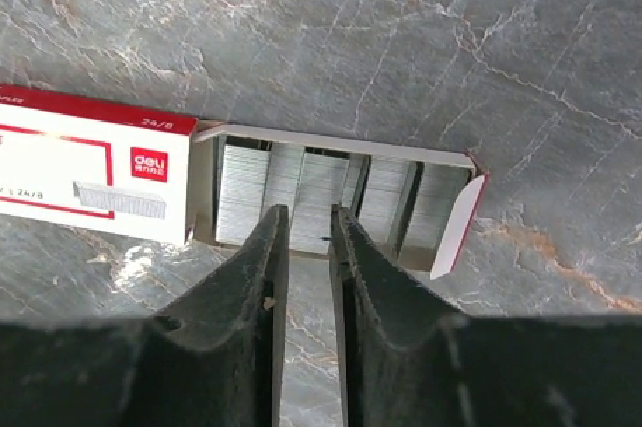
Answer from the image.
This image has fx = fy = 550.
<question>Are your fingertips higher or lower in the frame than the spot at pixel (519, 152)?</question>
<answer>Lower</answer>
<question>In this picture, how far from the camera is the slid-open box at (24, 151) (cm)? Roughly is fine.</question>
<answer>14 cm</answer>
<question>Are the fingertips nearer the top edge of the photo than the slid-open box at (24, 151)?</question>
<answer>No</answer>
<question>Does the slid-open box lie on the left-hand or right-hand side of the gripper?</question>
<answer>Left</answer>
